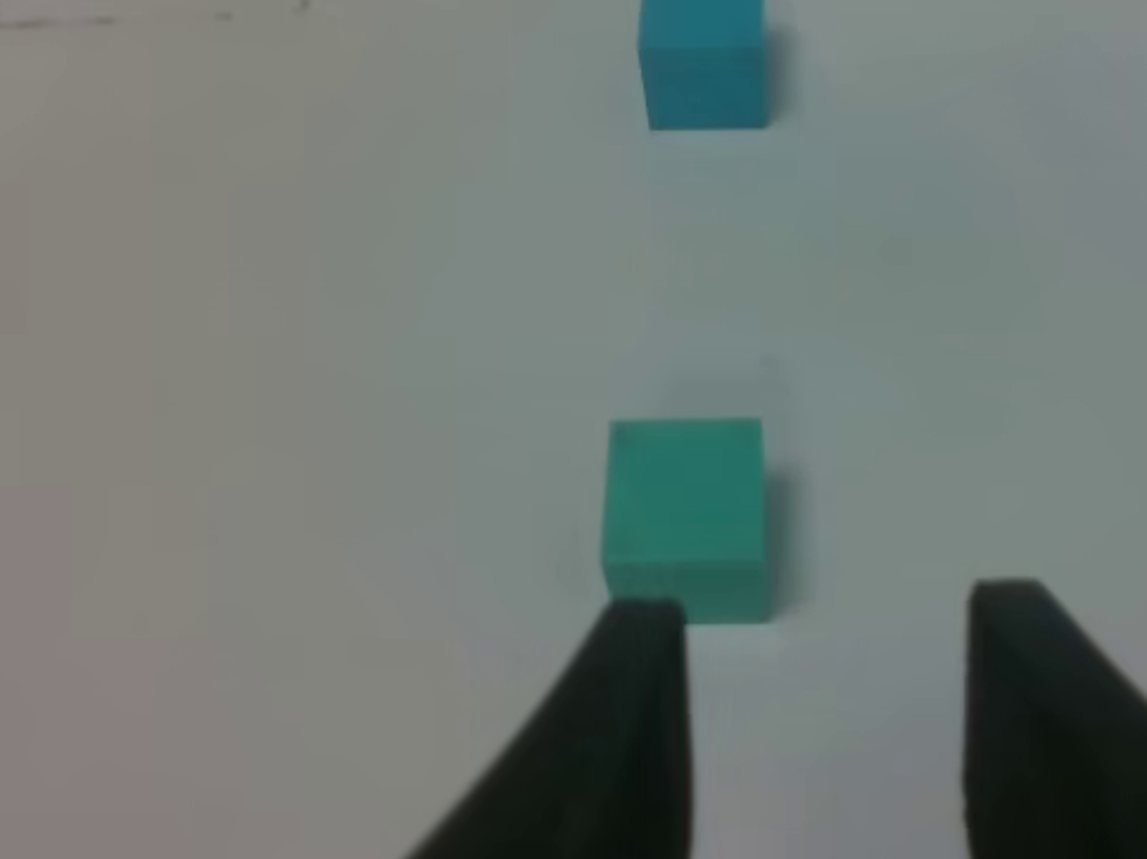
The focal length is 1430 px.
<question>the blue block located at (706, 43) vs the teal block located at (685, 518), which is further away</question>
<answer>The blue block is the more distant one.</answer>
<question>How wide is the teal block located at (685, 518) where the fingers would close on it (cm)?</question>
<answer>Just about 4 centimetres.</answer>
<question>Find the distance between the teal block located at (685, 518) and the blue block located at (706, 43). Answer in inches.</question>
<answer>I'd say 7 inches.</answer>
